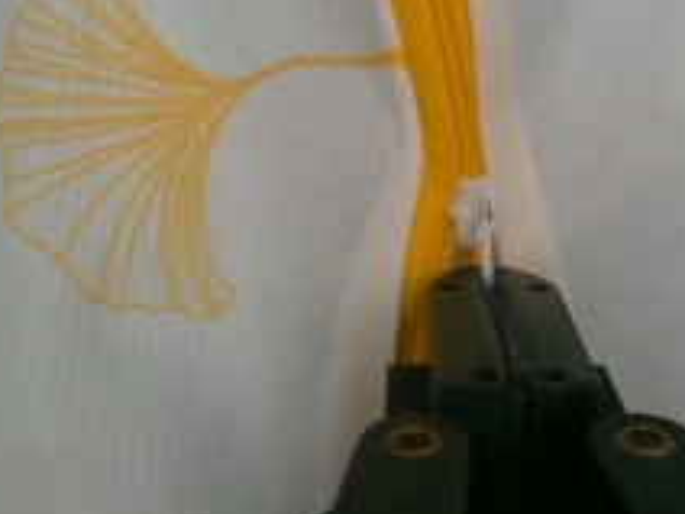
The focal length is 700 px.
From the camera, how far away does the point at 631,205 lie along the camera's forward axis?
0.10 meters

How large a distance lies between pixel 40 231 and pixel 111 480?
46 mm

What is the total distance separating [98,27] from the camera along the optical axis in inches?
4.90

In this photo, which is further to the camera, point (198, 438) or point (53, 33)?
point (53, 33)

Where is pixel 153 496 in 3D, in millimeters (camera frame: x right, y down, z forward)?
(-23, 30, 90)

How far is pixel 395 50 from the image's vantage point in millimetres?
102

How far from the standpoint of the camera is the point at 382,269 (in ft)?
0.32

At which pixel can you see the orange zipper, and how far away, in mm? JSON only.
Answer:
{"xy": [441, 85], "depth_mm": 99}

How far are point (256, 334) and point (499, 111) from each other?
0.05 m

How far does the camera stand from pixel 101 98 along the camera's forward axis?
122 millimetres

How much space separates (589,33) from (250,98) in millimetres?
52

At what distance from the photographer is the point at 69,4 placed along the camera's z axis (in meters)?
0.12

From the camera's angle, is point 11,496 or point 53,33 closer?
point 11,496

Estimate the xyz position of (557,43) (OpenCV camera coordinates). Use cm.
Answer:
(3.3, -3.3, 10.6)

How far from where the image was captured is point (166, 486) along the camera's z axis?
9.0 centimetres

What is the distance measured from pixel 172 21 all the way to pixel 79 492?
0.07 metres

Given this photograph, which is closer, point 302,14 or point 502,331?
point 502,331

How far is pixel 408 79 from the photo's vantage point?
4.00 inches
